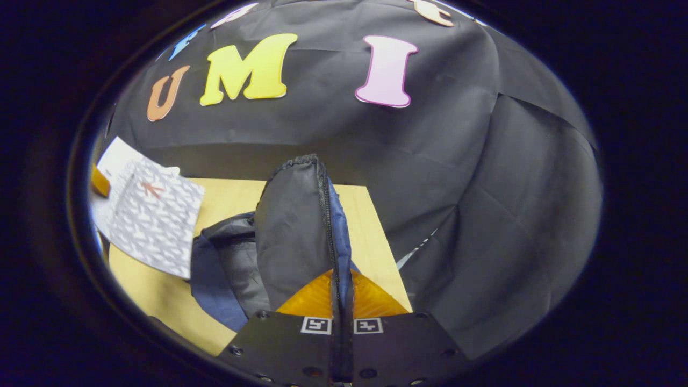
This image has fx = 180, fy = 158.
depth check: the point at (317, 188) vs the point at (471, 220), which is farther
(A) the point at (317, 188)
(B) the point at (471, 220)
(B) the point at (471, 220)
how far away is the point at (374, 296) from the camera in this shot
(A) 2.2 inches
(B) 4.0 inches
(C) 1.2 inches
(B) 4.0 inches
What distance separates the point at (374, 296) from the point at (320, 171)?
(A) 10.3 inches
(B) 4.8 inches
(B) 4.8 inches
Can you tell how far the point at (365, 263) is from the camera?
(A) 17.1 inches
(B) 8.0 inches
(A) 17.1 inches
Estimate how far from the lens the point at (320, 171) is.
(A) 2.9 inches
(B) 6.1 inches
(B) 6.1 inches
Of the point at (467, 199) and the point at (227, 105), which sits deeper in the scene?
(A) the point at (227, 105)
(B) the point at (467, 199)
(B) the point at (467, 199)
how far is it the point at (365, 263) to the point at (467, 199)
(A) 22.0 inches
(B) 10.0 inches
(C) 4.6 inches
(D) 48.2 inches
(A) 22.0 inches
